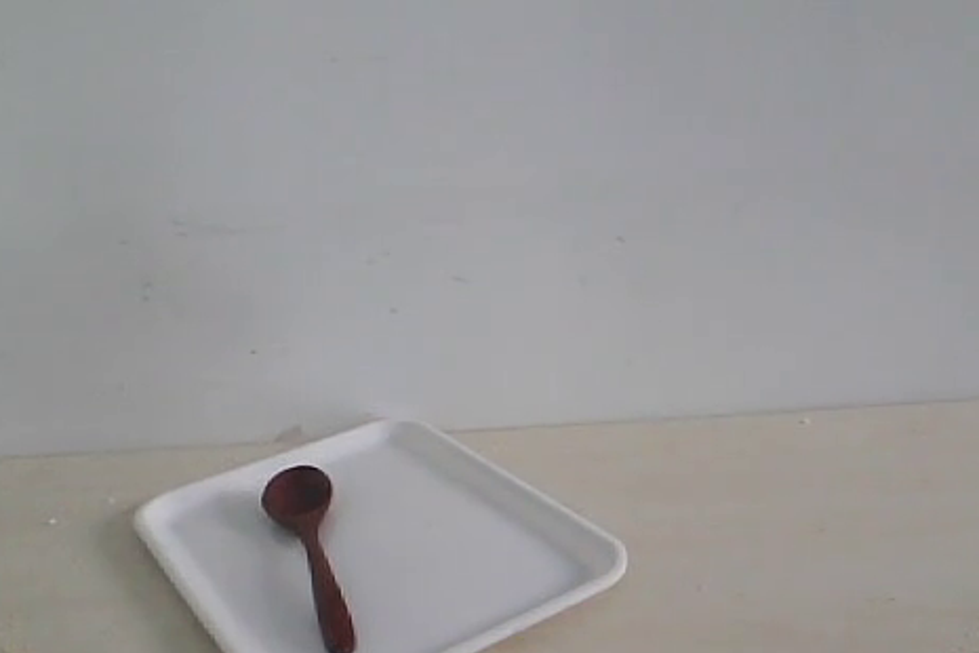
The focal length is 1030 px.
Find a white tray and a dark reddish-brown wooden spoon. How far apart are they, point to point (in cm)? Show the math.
White tray: at (451, 557), depth ≈ 55.4 cm
Dark reddish-brown wooden spoon: at (297, 496), depth ≈ 60.7 cm
Difference across the image ≈ 9.8 cm
Depth difference = 60.7 - 55.4 = 5.3 cm
Distance = √(difference across the image² + depth difference²) = √(9.8² + 5.3²) = 11.1 cm
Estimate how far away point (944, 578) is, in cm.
50.4
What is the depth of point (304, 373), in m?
0.689
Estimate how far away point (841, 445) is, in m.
0.637
